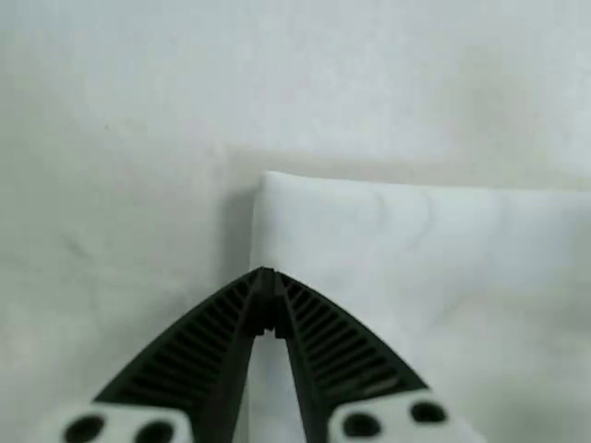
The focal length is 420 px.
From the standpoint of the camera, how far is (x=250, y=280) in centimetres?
12.2

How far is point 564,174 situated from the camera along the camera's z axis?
164 millimetres

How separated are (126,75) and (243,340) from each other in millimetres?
94

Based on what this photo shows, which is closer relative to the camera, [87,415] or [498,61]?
[87,415]

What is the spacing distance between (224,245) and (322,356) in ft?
0.203

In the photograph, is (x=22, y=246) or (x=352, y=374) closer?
(x=352, y=374)

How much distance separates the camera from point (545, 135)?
0.536 ft

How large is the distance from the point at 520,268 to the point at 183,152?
131 millimetres

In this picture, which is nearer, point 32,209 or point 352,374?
point 352,374

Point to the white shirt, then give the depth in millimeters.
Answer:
[416,259], 152 millimeters

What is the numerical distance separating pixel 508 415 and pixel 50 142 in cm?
18.7

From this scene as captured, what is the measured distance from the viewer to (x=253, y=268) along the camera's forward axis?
14.2cm

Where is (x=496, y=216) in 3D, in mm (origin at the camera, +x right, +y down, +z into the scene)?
(76, -2, 158)

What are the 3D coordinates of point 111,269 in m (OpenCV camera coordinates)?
(-0.059, 0.016, 0.134)

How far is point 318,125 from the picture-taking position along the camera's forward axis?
0.148 meters

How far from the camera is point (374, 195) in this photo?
5.86 inches

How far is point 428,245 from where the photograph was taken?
153mm

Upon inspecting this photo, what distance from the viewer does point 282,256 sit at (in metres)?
0.143
